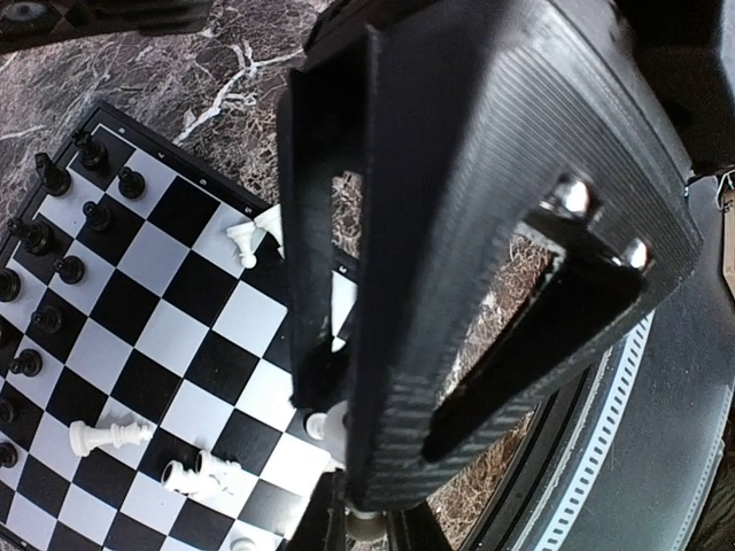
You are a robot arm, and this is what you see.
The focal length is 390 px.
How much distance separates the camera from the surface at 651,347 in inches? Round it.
14 in
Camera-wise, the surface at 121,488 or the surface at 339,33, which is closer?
the surface at 339,33
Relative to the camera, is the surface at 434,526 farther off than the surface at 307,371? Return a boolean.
false
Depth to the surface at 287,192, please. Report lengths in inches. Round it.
3 in
